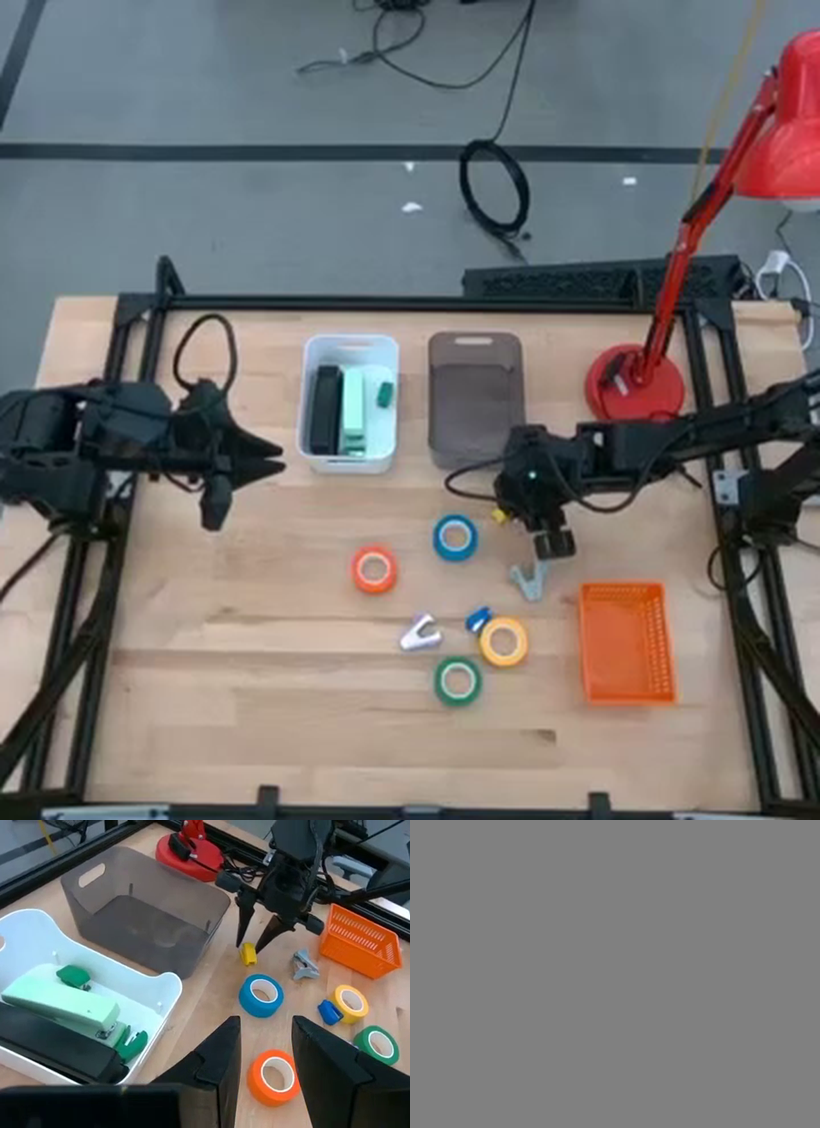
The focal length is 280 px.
> Is the white bin @ [164, 987] located at the right of the gripper, in this picture? Reply YES or NO.
NO
> Is the grey bin @ [148, 915] located at the right of the gripper, in this picture? Reply YES or NO.
NO
> Is the green stapler @ [59, 1003] located at the right of the gripper, in this picture? Reply YES or NO.
NO
> How far must the end effector move forward until its tips are level with the green stapler @ [59, 1003]? Roughly is fine.
145 millimeters
> Along the approach vector, what's the offset from the TCP to the grey bin @ [148, 915]? Roughly is fine.
366 millimeters
